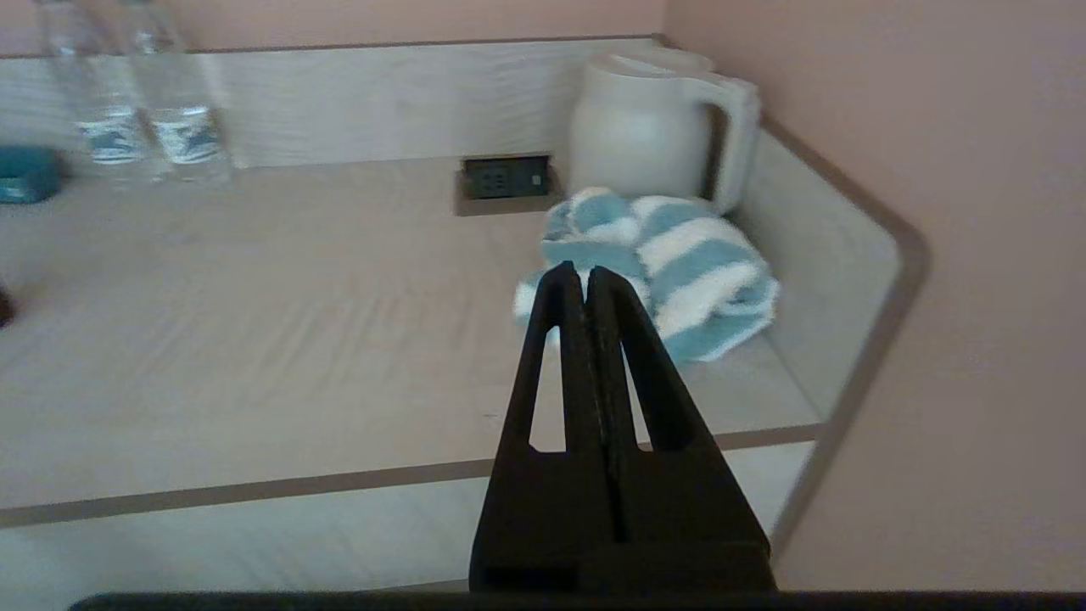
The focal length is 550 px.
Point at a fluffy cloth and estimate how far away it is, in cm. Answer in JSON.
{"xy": [691, 266], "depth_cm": 40.6}
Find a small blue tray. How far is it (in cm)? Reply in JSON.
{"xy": [28, 162], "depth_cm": 70.5}
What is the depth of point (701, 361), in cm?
46.8
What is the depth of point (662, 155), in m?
0.508
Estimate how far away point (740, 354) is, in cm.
47.6
